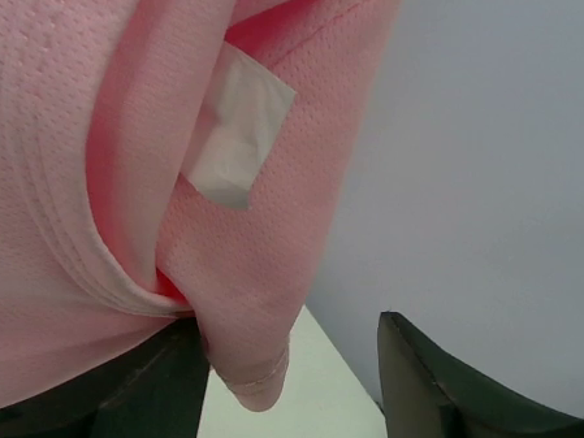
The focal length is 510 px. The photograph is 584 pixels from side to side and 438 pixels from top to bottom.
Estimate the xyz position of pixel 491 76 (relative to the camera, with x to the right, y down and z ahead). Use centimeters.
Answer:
(22.0, -15.8, 56.6)

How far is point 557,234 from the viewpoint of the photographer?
549 mm

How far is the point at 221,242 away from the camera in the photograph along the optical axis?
10.7 centimetres

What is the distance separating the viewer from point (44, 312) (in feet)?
0.379

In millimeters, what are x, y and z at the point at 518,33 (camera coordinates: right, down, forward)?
(243, -199, 550)

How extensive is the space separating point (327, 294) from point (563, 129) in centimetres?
34.3

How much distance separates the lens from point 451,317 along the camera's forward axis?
1.999ft

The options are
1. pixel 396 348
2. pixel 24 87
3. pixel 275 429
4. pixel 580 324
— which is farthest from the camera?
pixel 580 324

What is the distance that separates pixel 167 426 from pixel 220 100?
65 millimetres

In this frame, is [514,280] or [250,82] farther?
[514,280]

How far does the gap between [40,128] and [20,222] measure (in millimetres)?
24

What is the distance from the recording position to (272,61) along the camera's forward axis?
0.308 ft

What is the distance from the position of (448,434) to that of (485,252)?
56.2 cm

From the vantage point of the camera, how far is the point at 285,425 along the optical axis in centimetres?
47.6

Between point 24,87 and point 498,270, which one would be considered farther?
point 498,270

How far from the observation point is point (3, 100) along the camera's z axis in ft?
0.277

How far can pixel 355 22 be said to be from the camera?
0.092 meters

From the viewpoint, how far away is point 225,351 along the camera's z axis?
12.3cm

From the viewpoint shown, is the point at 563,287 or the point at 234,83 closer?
the point at 234,83

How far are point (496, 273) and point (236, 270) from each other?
1.763ft

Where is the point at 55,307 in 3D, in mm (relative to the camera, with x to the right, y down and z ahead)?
(-53, 20, 114)

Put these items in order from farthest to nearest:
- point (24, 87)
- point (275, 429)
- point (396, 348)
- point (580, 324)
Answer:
point (580, 324)
point (275, 429)
point (396, 348)
point (24, 87)
